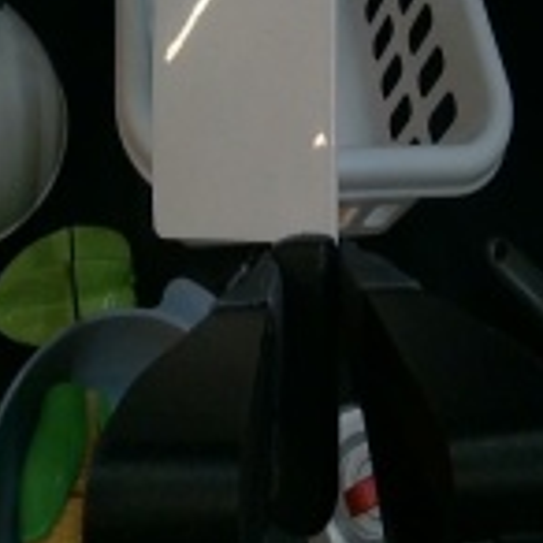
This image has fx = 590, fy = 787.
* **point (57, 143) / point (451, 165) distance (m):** 0.23
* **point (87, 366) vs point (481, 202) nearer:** point (87, 366)
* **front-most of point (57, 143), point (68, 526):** point (68, 526)
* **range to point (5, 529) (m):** 0.27
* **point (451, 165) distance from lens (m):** 0.30
